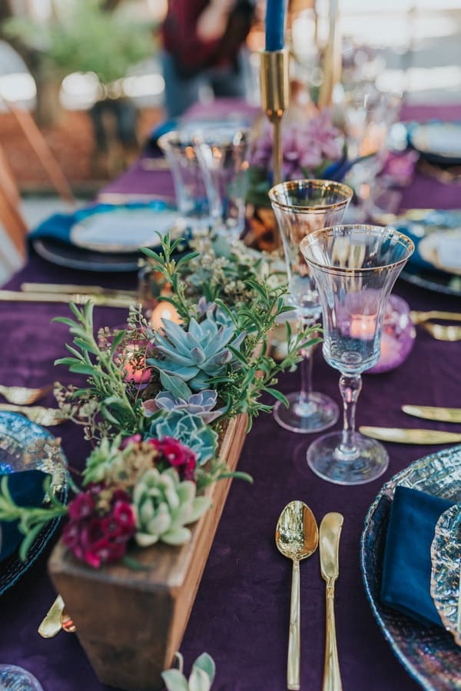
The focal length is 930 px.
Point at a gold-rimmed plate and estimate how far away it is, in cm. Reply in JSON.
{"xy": [126, 229], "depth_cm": 114.8}
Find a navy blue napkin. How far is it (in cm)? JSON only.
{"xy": [68, 220], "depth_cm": 115.7}
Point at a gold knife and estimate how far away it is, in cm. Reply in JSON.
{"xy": [74, 289], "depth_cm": 107.3}
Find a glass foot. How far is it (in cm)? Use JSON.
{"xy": [346, 462], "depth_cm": 81.2}
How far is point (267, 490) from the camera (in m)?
0.796
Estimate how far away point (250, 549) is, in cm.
74.9
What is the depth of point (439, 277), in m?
1.027
